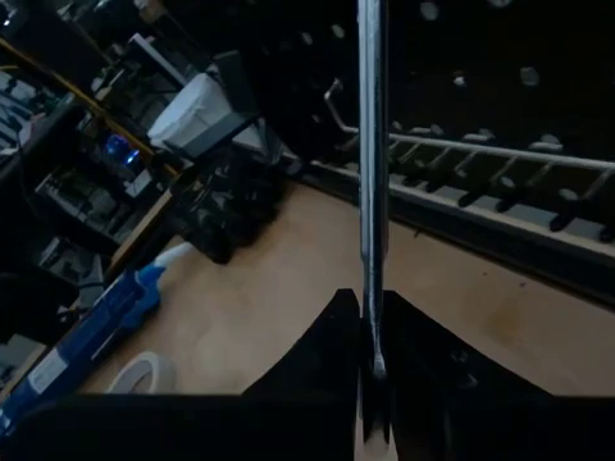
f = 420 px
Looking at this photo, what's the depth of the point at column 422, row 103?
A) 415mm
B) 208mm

B

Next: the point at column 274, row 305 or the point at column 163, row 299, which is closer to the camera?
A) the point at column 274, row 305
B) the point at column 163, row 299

A

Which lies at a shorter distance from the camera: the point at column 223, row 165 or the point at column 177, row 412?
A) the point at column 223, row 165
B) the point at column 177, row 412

B

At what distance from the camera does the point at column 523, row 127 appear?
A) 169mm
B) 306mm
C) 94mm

A

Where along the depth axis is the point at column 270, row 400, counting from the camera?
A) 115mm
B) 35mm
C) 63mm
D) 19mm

B

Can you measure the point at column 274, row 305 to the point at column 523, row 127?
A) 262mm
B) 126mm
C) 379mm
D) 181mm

A

